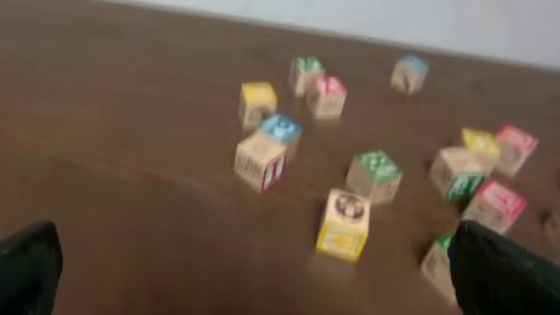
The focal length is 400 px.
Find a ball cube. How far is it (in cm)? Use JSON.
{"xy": [374, 176], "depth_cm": 31.1}
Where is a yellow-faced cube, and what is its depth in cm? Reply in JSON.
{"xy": [346, 213], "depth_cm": 27.7}
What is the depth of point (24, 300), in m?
0.086
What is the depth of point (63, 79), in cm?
42.3
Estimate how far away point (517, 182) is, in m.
0.374
